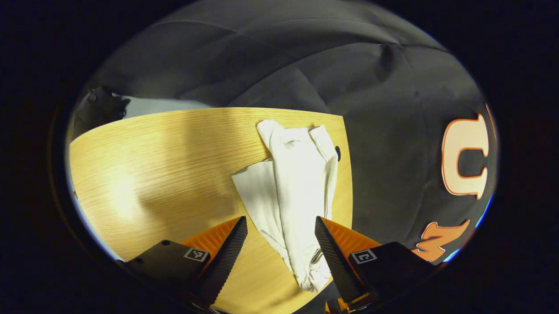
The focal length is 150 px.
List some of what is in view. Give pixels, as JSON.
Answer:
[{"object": "worktop", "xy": [152, 174]}, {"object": "black cloth wall", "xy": [264, 53]}]

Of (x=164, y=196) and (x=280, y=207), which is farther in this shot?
(x=280, y=207)

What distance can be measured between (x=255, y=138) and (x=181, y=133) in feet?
0.341

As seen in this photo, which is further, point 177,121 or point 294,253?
point 294,253

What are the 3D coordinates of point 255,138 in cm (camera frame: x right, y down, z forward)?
(-3.4, -3.0, 20.2)

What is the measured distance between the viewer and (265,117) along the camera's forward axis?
0.719 ft

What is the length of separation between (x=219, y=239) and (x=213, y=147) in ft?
0.377

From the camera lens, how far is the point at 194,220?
0.417 feet

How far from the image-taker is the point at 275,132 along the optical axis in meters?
0.218

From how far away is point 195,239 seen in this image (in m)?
0.078

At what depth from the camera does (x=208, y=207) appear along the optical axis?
0.143 m

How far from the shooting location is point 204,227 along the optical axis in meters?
0.133

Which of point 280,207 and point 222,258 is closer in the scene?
point 222,258

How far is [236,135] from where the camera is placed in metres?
0.181

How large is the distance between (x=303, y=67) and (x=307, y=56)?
48 mm

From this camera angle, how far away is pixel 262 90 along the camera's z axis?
48.6 centimetres

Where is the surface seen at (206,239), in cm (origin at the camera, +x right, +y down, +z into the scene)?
(-5.7, 7.1, 8.2)

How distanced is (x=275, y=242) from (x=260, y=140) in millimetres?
187
